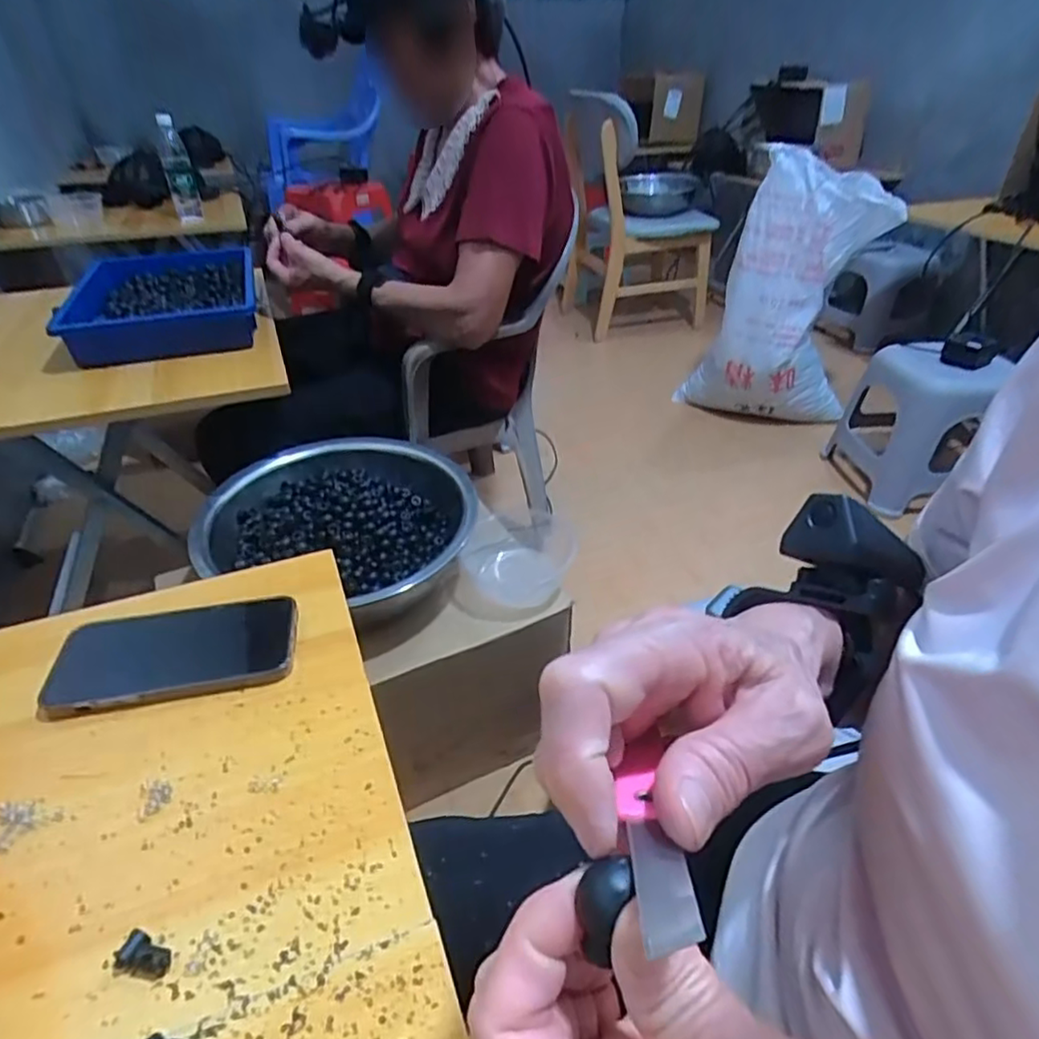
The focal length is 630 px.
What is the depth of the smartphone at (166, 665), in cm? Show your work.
Edge pixels: (46, 675), (296, 635)
Physical span across the line of sight: about 16.9 cm
Span in pixels = sqrt((296 - 46)^2 + (675 - 635)^2) = 253 px
Depth = focal length * physical span / span in pixels = 630 * 16.9 / 253 = 42.1 cm
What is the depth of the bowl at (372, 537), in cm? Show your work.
Edge pixels: (188, 532), (472, 530)
Physical span across the line of sight: about 36.9 cm
Span in pixels = sqrt((472 - 188)^2 + (532 - 530)^2) = 284 px
Depth = focal length * physical span / span in pixels = 630 * 36.9 / 284 = 81.9 cm
